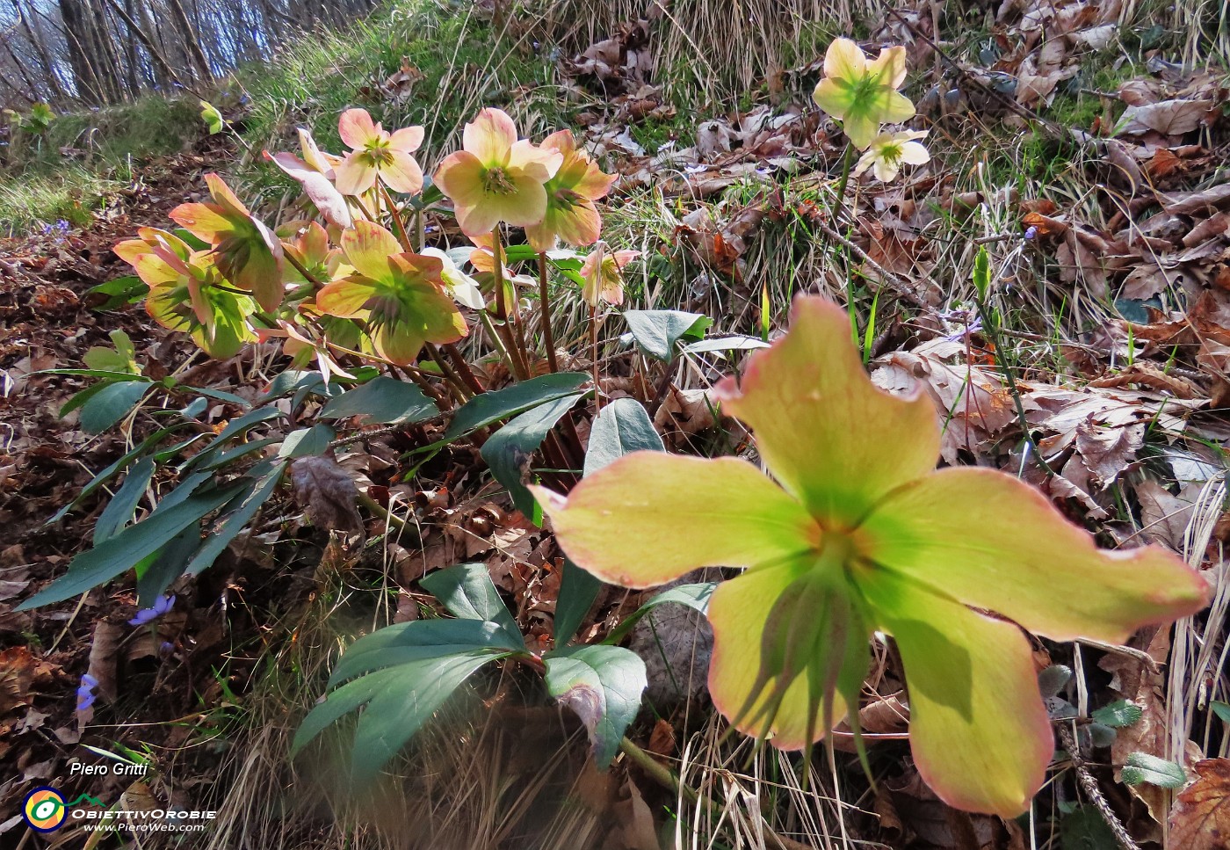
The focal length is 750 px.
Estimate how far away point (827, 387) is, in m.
0.17
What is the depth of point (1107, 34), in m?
0.74
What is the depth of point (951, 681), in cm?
18.2
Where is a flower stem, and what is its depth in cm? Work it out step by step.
Location: (503, 311)
Endpoints: (492, 230), (517, 379)
Size in the image = sqrt((517 - 492)^2 + (379 - 230)^2) = 151 px
Actual size ≈ 8.0 cm
Depth = focal length * actual size / size in the image = 750 * 8.0 / 151 = 39.7 cm
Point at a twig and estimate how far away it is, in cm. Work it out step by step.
Location: (875, 267)
Endpoints: (817, 221), (925, 307)
Size in the image = sqrt((925 - 817)^2 + (307 - 221)^2) = 138 px
Actual size ≈ 9.6 cm
Depth = focal length * actual size / size in the image = 750 * 9.6 / 138 = 52.2 cm
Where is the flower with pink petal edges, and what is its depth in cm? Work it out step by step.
Location: (497, 176)
Endpoints: (489, 231), (503, 112)
Size in the image = sqrt((503 - 489)^2 + (231 - 112)^2) = 120 px
Actual size ≈ 5.5 cm
Depth = focal length * actual size / size in the image = 750 * 5.5 / 120 = 34.4 cm
